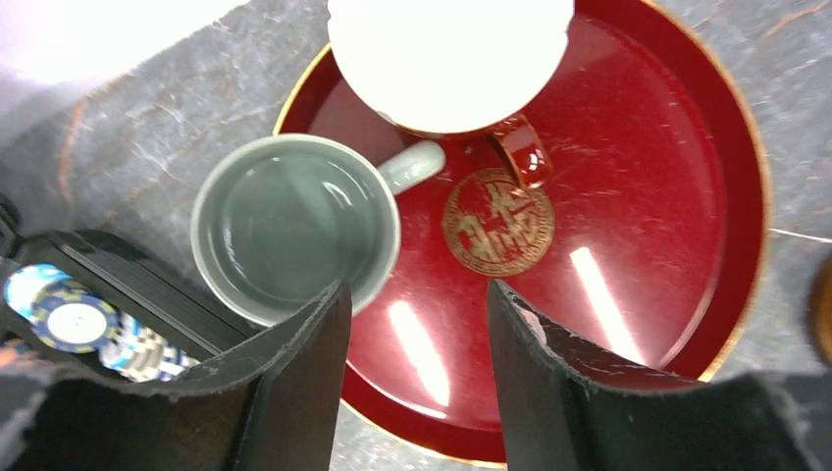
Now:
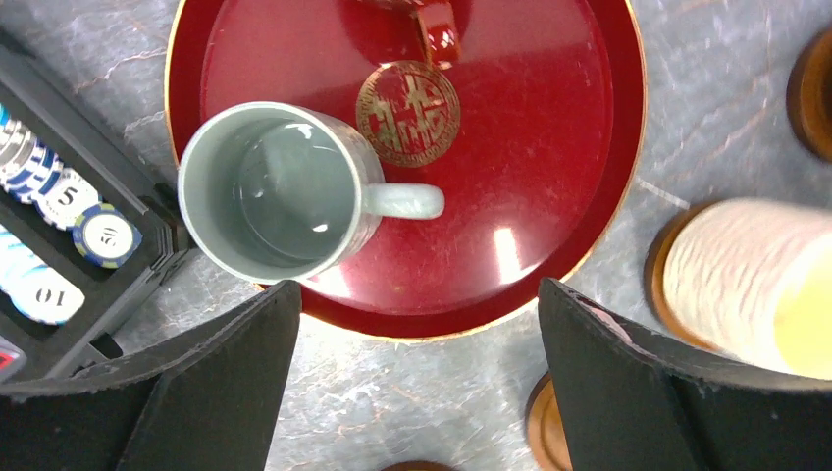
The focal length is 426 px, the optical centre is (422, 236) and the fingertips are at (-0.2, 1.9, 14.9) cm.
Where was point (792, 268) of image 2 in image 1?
out of view
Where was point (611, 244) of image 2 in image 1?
[758, 306]
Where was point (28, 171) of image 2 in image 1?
[163, 371]
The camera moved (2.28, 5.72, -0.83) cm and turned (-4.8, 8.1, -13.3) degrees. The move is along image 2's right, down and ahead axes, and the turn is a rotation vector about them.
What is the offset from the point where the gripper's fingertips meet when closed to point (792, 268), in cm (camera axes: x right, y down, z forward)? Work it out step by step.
Match in image 1: out of view, so can't triangulate
Depth ≈ 20.7 cm
Right of the camera ≈ 18.2 cm
Down from the camera ≈ 1.6 cm
From the fingertips = (right, down, depth) − fingertips = (18.2, 1.6, 20.7) − (-0.2, 1.9, 14.9) = (18.4, -0.3, 5.8) cm
Between the fingers? no
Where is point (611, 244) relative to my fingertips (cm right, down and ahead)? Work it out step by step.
Match in image 1: (758, 306)
Lens distortion: small
With the camera's turn undone = (758, 306) rotated by (4.8, -8.1, 13.3) degrees = (648, 326)
Disparity in y = 326 − 244 = 82 px
Pixels from centre = 326 − 236 = 90 px
Depth = (focal length × move down − pixels from centre × move ahead) / disparity = (426 × 5.72 − 90 × (-0.83)) / 82 = (2436.72 − (-74.7)) / 82 = 2511.42 / 82 = 30.6 cm
Right of the camera = (x − centre x) × depth / focal length = (611 − 422) × 30.6 / 426 = 13.6 cm
Down from the camera = (y − centre y) × depth / focal length = (244 − 236) × 30.6 / 426 = 0.6 cm
From the fingertips = (right, down, depth) − fingertips = (13.6, 0.6, 30.6) − (-0.2, 1.9, 14.9) = (13.8, -1.3, 15.7) cm
Between the fingers? no
